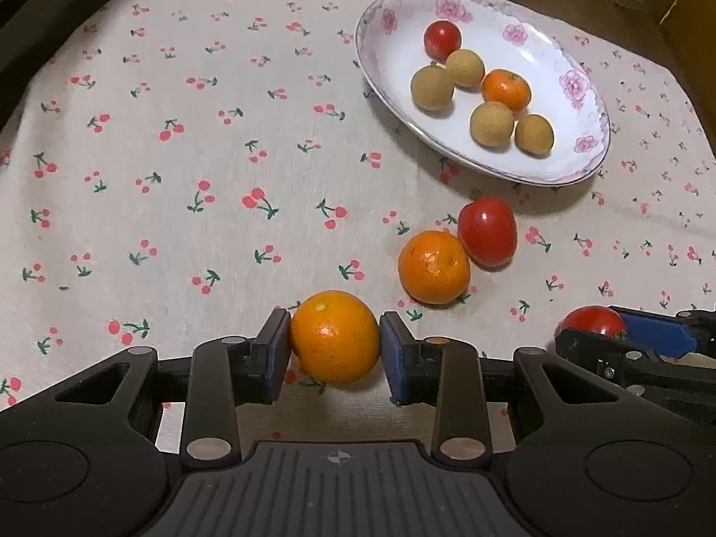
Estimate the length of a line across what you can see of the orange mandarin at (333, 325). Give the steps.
Physical span ≈ 3.4 cm
Edges: (329, 290), (341, 385)
Span in pixels = √((341 − 329)² + (385 − 290)²) = 96 px
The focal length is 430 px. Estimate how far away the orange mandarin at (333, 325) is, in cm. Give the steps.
Distance = focal length × physical span / span in pixels = 430 × 3.4 / 96 = 15.2 cm
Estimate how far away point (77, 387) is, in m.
0.07
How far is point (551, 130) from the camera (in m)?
0.25
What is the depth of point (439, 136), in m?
0.25
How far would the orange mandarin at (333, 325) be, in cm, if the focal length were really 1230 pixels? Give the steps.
Distance = focal length × physical span / span in pixels = 1230 × 3.4 / 96 = 43.6 cm
